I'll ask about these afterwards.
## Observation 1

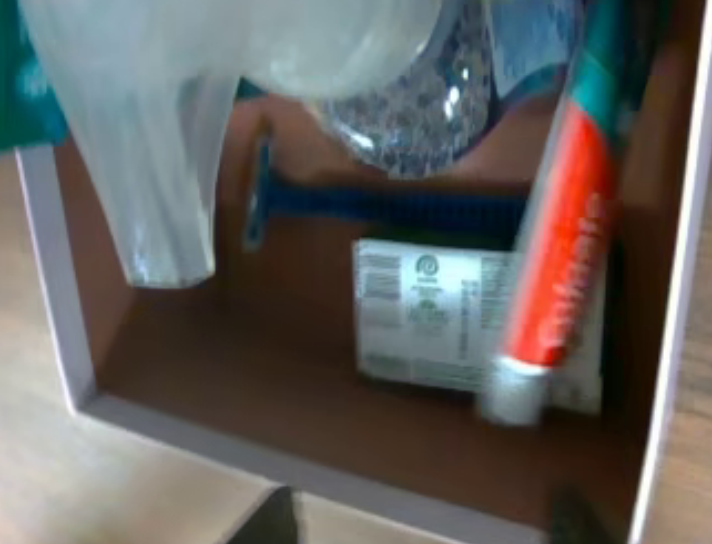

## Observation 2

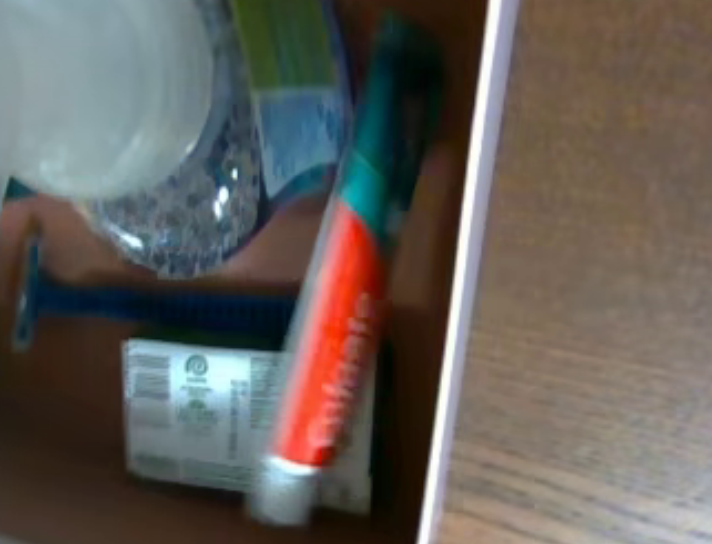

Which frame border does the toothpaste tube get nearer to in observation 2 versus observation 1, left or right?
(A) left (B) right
A
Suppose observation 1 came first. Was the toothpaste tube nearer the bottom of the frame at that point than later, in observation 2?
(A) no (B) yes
A
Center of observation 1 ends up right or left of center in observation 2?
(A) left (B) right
A
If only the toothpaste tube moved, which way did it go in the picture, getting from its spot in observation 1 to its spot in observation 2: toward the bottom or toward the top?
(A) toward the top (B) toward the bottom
B
